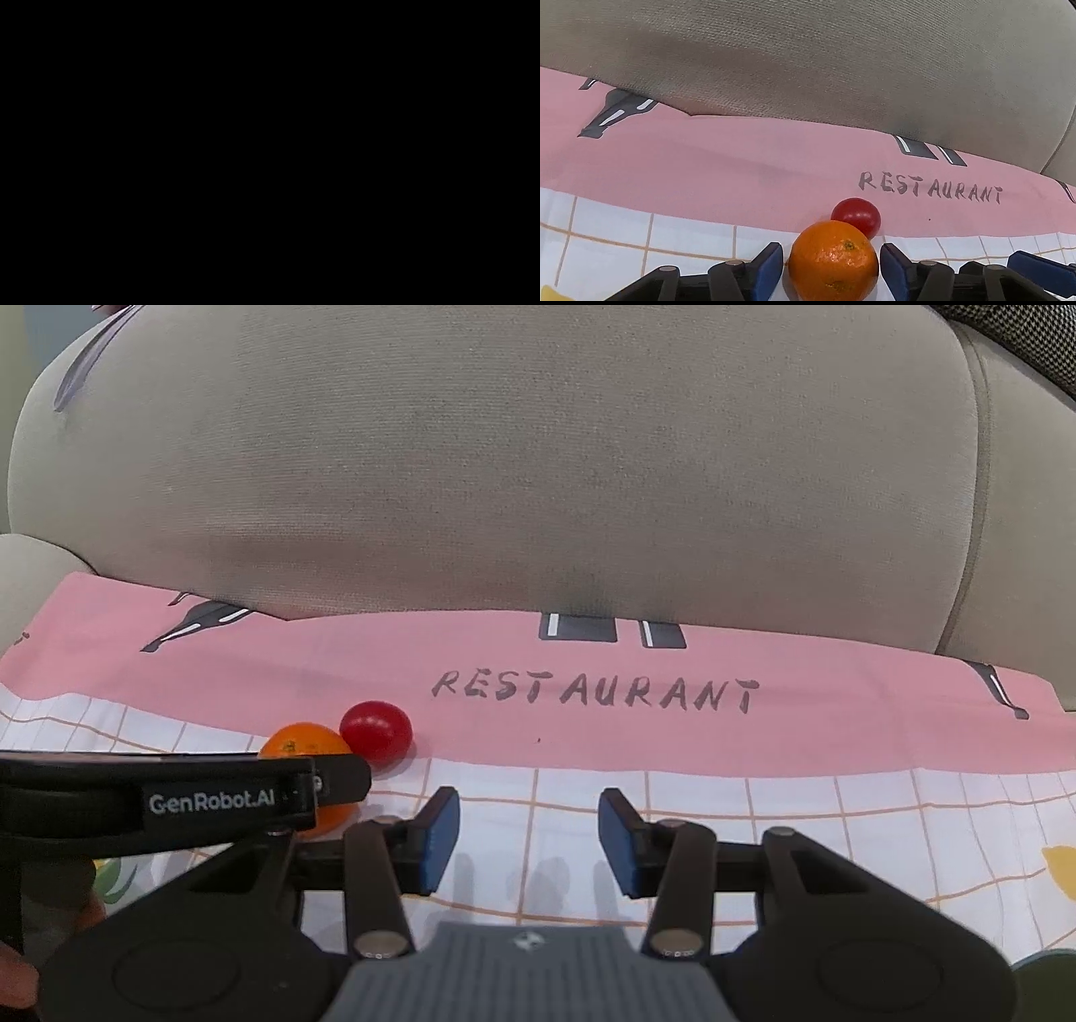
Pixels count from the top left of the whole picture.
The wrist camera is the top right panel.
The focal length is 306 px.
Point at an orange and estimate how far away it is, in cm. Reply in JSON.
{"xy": [833, 269], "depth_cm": 13.3}
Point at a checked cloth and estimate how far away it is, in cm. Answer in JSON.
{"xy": [626, 232], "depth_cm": 13.2}
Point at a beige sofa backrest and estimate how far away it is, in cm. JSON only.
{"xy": [830, 29], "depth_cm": 22.8}
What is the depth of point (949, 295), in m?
0.080
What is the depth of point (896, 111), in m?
0.282
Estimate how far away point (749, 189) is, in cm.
18.2
